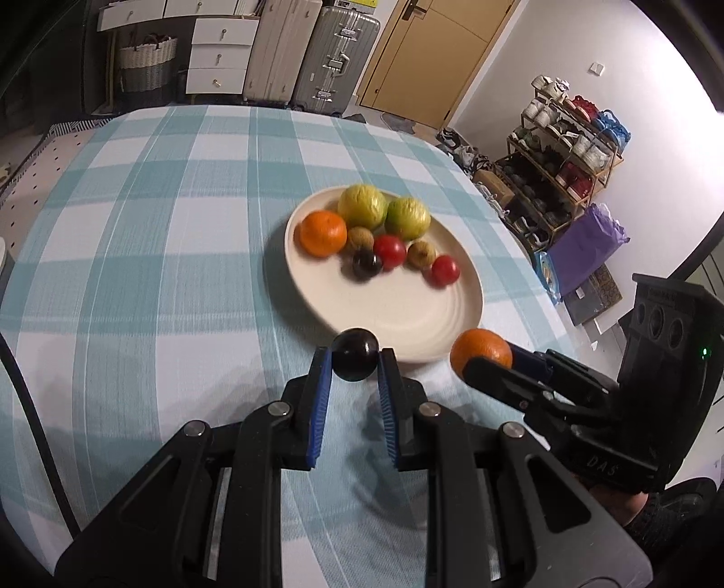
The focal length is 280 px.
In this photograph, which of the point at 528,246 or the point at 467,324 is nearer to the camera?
the point at 467,324

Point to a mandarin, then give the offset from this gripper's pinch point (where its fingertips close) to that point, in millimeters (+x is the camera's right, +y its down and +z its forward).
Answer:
[480,352], offset (74, 6, 19)

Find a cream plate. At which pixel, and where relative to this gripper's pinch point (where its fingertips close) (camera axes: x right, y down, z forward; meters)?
(407, 316), offset (0.046, -0.005, 0.111)

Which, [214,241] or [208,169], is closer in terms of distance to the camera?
[214,241]

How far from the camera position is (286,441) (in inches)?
2.80

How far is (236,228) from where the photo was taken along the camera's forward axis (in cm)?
23.6

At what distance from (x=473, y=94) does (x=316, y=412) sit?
280.8 centimetres

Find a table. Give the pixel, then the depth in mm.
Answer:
(135, 253), 182 mm

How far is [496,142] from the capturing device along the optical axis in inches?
73.63

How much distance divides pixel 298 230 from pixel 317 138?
0.768 ft

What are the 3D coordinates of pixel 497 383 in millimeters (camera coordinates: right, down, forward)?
(77, 54, 129)

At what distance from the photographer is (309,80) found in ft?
4.13

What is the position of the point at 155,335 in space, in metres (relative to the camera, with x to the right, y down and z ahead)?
(-0.139, 0.036, 0.156)

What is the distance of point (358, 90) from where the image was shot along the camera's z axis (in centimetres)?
182.0

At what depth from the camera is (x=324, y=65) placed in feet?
3.90

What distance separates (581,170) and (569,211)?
27.9cm

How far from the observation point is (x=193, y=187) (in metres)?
0.25

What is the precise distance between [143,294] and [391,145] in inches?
18.04

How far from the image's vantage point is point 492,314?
291mm

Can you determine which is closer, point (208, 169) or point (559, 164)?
point (208, 169)
